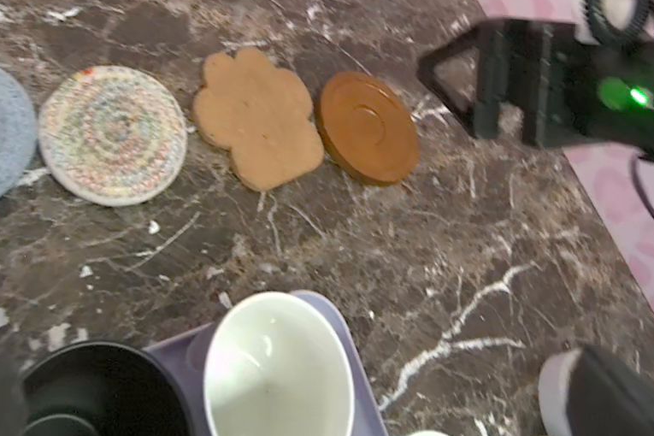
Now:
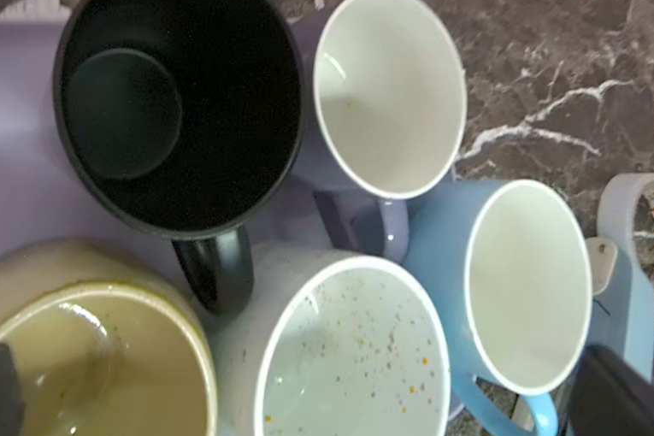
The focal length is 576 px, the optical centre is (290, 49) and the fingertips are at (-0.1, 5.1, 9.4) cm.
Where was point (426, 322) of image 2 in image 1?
out of view
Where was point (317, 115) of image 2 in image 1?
out of view
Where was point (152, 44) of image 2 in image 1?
[73, 406]
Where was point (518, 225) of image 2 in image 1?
out of view
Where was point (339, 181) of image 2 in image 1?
out of view
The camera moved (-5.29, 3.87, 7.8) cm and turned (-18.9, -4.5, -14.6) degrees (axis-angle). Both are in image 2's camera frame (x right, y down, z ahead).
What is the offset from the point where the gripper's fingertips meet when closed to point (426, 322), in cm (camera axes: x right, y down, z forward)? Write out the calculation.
In image 1: out of view, so can't triangulate
Depth by eye ≈ 23.7 cm
Right of the camera ≈ 5.6 cm
Down from the camera ≈ 10.5 cm
From the fingertips = (right, down, depth) - fingertips = (5.6, 10.5, 23.7) - (-0.1, 5.1, 9.4) = (5.7, 5.4, 14.3) cm
Between the fingers? no
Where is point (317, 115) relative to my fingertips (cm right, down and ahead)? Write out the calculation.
In image 1: out of view, so can't triangulate
Depth by eye ≈ 23.2 cm
Right of the camera ≈ 1.1 cm
Down from the camera ≈ 2.5 cm
From the fingertips = (right, down, depth) - fingertips = (1.1, 2.5, 23.2) - (-0.1, 5.1, 9.4) = (1.2, -2.6, 13.8) cm
Between the fingers? no
